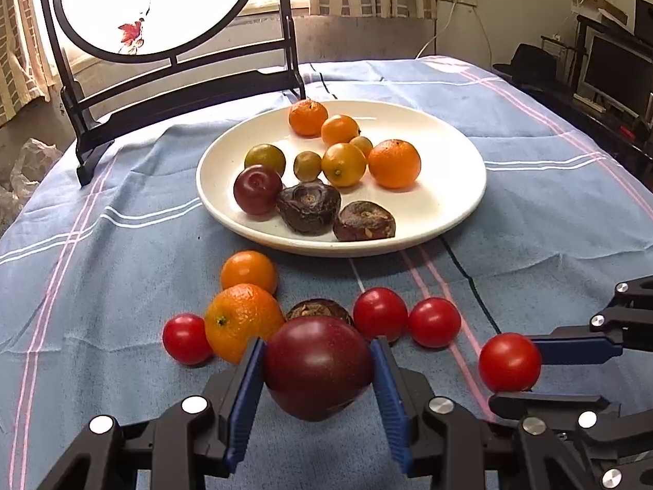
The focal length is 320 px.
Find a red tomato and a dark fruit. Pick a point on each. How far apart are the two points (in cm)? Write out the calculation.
Red tomato: at (509, 357), depth ~ 11.3 cm
Dark fruit: at (316, 359), depth ~ 10.2 cm
Gap across the image ~ 8.2 cm
Depth gap = 11.3 - 10.2 = 1.1 cm
Straight-line distance = sqrt(gap across the image**2 + depth gap**2) = sqrt(8.2**2 + 1.1**2) = 8.3 cm
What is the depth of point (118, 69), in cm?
80.6
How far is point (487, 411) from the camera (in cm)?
13.8
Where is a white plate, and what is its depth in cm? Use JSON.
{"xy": [449, 188], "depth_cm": 25.3}
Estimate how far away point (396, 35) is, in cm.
92.2
